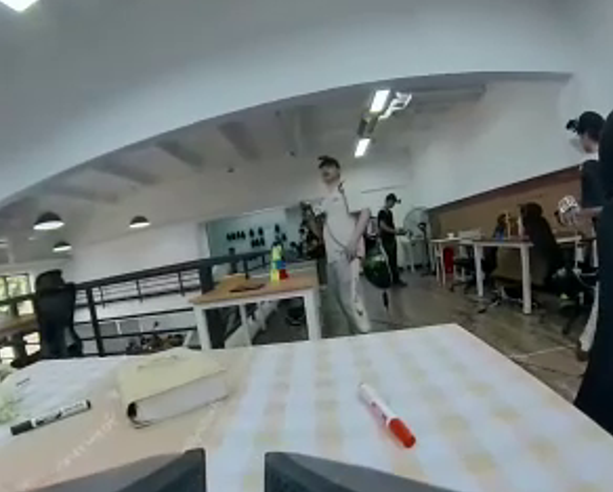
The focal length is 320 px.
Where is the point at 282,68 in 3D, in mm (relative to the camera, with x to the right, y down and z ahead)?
(-148, -1427, 2452)

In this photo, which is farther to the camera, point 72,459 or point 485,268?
point 485,268

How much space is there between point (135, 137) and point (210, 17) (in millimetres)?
1234

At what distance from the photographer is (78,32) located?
2346mm

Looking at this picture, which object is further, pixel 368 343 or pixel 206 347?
pixel 206 347

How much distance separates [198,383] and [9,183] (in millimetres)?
3756

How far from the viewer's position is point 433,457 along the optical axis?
0.880 ft

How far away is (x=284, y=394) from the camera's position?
17.67 inches

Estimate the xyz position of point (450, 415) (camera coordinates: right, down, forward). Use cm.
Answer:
(18.0, 19.3, 34.2)

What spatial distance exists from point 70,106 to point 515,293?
5.012m

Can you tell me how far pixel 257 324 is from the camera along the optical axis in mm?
3574

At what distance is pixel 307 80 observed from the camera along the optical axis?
244.8cm

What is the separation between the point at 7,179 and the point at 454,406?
13.486 feet

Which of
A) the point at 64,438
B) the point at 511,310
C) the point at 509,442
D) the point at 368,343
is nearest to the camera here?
the point at 509,442

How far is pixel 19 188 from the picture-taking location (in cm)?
250.9

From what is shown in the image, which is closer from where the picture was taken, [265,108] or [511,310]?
[265,108]

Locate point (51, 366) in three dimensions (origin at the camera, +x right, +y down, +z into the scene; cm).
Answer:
(-71.8, 32.9, 67.0)

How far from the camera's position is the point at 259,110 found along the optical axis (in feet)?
8.366

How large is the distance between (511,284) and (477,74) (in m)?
2.261

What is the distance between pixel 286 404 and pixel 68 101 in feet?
11.353

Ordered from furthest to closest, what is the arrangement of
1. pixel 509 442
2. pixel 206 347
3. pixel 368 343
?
1. pixel 206 347
2. pixel 368 343
3. pixel 509 442

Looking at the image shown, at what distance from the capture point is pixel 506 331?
2685 mm

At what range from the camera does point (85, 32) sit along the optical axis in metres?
2.355
